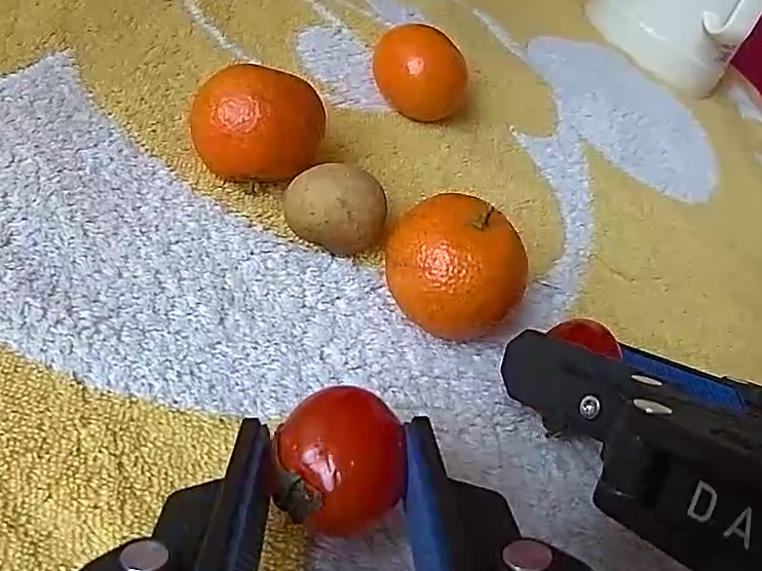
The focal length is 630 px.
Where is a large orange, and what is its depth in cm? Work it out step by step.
Position in the image: (457, 267)
Opposite edges: (411, 210), (499, 320)
Size in the image = √((499 - 411)² + (320 - 210)²) = 141 px
True size ≈ 3.7 cm
Distance from the camera = focal length · true size / size in the image = 630 · 3.7 / 141 = 16.5 cm
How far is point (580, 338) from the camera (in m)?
0.158
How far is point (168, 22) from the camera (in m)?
0.239
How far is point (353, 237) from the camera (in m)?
0.176
